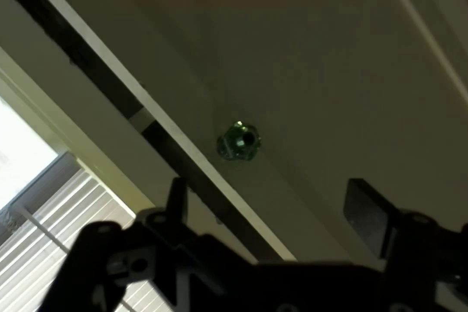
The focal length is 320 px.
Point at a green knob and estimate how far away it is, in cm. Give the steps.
Pixel: (239, 143)
Edges: (217, 140), (260, 140)
Apparent size = 260 - 217 = 43 px
True size: about 3.0 cm
Depth = focal length * true size / apparent size = 320 * 3.0 / 43 = 22.3 cm
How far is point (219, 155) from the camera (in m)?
0.23
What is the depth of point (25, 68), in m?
0.34
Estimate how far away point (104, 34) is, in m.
0.20
